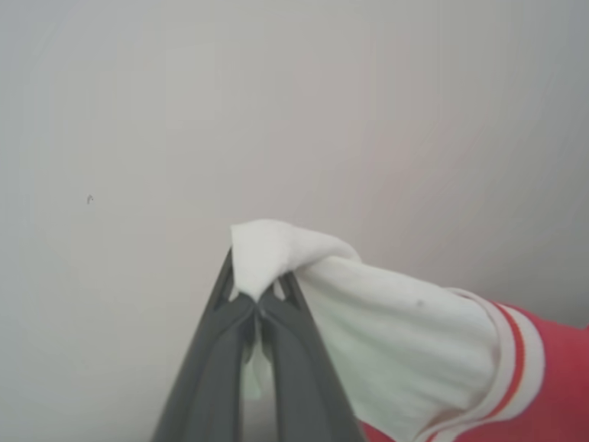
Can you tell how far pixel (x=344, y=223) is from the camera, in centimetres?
39.3 cm
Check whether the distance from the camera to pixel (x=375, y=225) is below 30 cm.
No
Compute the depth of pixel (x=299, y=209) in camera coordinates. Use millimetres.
372 mm
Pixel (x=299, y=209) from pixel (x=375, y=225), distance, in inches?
3.5 in
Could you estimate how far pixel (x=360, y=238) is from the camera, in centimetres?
40.9 cm
